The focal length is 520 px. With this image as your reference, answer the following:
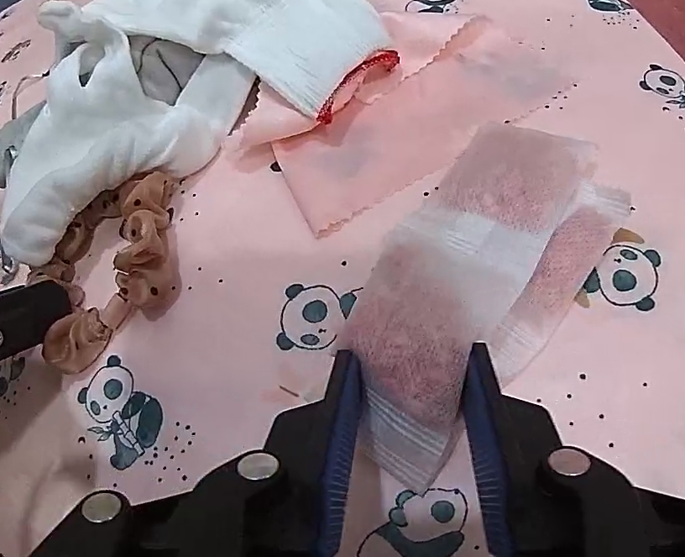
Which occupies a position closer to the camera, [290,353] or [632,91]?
[290,353]

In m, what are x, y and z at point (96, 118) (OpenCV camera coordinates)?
(-0.091, -0.055, 0.168)

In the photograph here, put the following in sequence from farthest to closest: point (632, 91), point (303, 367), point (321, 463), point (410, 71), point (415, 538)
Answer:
point (410, 71), point (632, 91), point (303, 367), point (415, 538), point (321, 463)

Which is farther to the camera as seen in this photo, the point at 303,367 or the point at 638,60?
the point at 638,60

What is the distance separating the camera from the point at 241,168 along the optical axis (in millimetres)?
183

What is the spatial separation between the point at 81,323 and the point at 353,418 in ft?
0.327

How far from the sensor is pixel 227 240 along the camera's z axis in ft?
0.547

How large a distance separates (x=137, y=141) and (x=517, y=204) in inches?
4.90

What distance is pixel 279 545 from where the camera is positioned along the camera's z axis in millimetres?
67

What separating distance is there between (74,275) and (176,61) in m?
0.085

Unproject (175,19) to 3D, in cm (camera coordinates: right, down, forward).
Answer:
(-6.2, -8.9, 16.2)

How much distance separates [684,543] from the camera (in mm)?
59

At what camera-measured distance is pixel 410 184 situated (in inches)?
6.36

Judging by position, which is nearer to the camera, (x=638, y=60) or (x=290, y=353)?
(x=290, y=353)

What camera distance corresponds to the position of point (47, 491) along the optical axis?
0.439 feet

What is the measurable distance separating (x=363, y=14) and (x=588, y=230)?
114 millimetres

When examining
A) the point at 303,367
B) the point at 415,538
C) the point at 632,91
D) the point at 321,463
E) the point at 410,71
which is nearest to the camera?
the point at 321,463

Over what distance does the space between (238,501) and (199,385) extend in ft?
0.248

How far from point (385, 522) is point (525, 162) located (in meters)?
0.102

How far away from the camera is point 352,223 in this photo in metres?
0.159

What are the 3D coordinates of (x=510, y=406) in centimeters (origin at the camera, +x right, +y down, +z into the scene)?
(3.1, 2.4, 9.1)

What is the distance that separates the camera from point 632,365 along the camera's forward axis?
4.55 inches

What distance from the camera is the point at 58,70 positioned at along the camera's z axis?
0.545 ft
